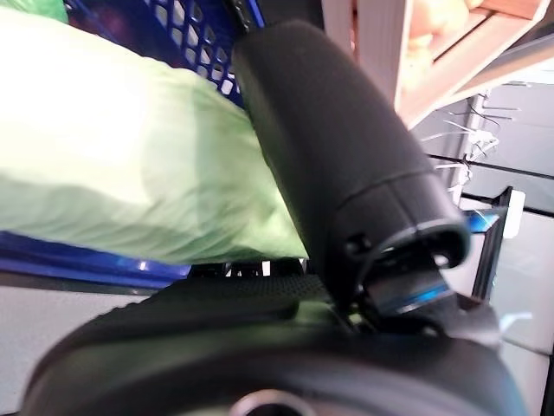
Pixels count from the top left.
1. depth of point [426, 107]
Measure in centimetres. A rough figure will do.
~38 centimetres
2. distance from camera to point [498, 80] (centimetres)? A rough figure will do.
~44 centimetres
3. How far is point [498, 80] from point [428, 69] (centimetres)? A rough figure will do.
~14 centimetres
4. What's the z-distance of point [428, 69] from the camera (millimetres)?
~408 millimetres
